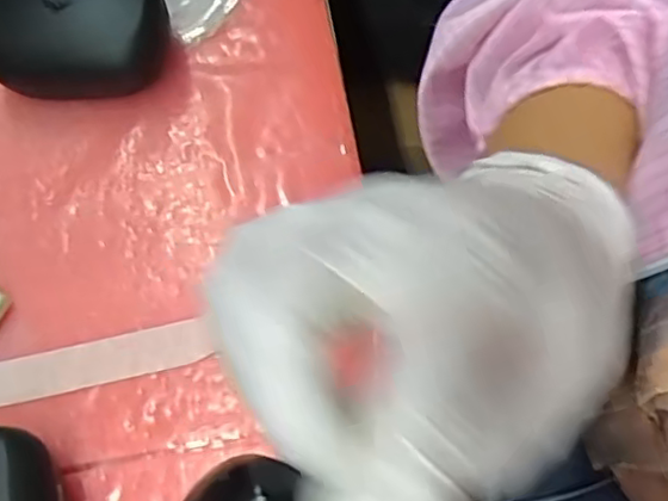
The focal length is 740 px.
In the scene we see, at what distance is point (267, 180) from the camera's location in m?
0.34

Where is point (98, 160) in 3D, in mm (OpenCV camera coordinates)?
(-109, -41, 347)

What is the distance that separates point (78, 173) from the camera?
0.34 m

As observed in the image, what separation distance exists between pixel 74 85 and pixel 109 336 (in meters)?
0.12

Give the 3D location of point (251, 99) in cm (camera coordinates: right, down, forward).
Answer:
(-3.9, -7.1, 35.5)

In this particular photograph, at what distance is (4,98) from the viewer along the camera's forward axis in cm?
36.1

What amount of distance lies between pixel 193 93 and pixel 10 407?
16.5 centimetres

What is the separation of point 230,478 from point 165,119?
9.26 inches

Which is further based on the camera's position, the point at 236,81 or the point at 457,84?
the point at 236,81

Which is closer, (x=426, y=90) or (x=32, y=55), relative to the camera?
(x=426, y=90)

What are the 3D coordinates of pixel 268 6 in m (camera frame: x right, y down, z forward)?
(-0.032, -0.122, 0.378)

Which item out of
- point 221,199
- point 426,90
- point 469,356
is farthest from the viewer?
point 221,199

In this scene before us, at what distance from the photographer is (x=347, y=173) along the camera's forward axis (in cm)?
34.0

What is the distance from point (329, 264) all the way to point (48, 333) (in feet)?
0.66

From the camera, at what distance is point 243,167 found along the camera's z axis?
340 millimetres

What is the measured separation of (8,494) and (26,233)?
4.77 inches

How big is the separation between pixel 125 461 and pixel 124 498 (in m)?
0.01

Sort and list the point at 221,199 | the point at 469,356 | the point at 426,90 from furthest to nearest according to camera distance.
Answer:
the point at 221,199, the point at 426,90, the point at 469,356

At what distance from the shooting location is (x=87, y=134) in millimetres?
353

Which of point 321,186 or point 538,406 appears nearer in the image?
point 538,406

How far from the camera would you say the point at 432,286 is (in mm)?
148

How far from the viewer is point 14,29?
13.22 inches

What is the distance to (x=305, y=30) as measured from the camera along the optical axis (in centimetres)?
37.5
